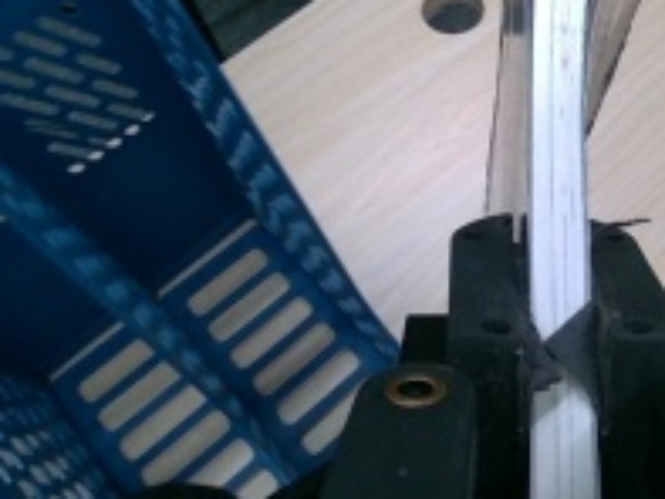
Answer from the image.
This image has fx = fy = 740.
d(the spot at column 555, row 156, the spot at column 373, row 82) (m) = 0.485
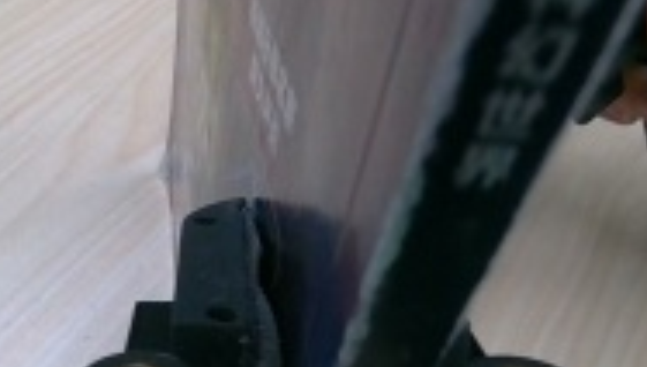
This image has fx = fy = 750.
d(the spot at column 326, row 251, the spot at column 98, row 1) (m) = 0.331
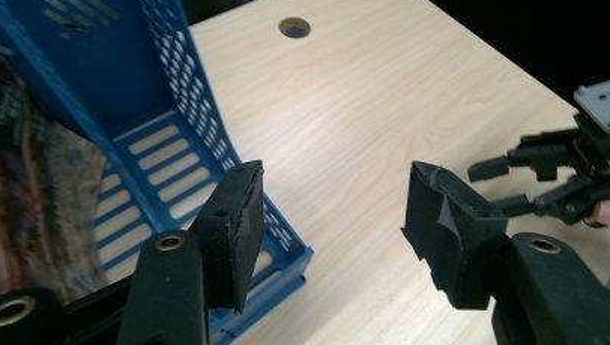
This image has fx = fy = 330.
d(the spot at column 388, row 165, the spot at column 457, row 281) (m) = 0.334
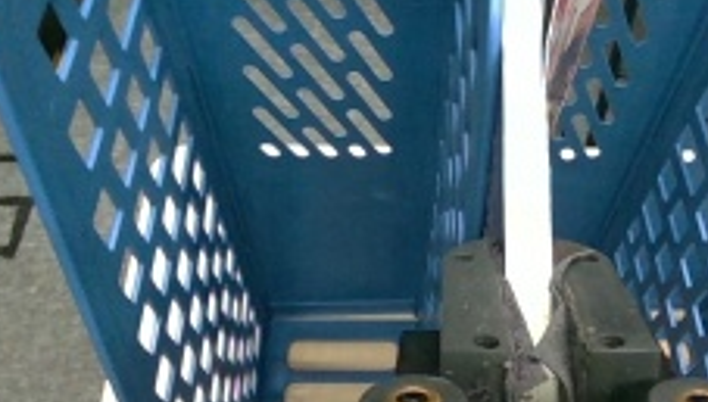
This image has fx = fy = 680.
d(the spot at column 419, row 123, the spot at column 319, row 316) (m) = 0.157
